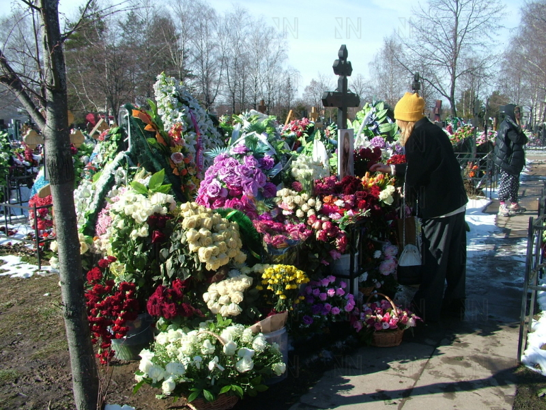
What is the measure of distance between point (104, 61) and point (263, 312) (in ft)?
48.1

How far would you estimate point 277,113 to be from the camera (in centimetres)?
3322

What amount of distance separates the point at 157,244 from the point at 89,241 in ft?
3.98

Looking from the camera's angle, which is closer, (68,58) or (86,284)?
(86,284)

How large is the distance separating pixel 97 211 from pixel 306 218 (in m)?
2.10

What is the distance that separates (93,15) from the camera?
227cm

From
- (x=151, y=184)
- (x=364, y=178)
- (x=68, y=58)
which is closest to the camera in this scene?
(x=151, y=184)

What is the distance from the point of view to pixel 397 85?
3544 centimetres

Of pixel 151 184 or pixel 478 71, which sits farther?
pixel 478 71

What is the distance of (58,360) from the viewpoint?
140 inches

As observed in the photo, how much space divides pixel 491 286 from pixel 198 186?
3461 mm

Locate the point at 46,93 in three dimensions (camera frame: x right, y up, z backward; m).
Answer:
(-1.06, 0.52, -2.17)

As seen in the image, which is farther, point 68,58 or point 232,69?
point 232,69

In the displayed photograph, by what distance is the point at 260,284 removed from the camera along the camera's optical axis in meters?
3.30

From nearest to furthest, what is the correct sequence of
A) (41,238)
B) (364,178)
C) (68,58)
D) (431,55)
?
(364,178), (41,238), (68,58), (431,55)

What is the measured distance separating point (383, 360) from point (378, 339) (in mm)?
215

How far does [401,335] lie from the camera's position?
3779mm

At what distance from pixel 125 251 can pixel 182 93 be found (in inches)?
105

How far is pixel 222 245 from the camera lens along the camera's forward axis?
3.18 meters

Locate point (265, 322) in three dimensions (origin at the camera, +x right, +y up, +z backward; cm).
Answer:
(-5, -78, -308)

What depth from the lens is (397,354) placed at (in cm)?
363

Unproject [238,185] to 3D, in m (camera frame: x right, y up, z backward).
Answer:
(-0.29, 0.16, -3.86)

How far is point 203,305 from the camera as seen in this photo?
3.33 metres
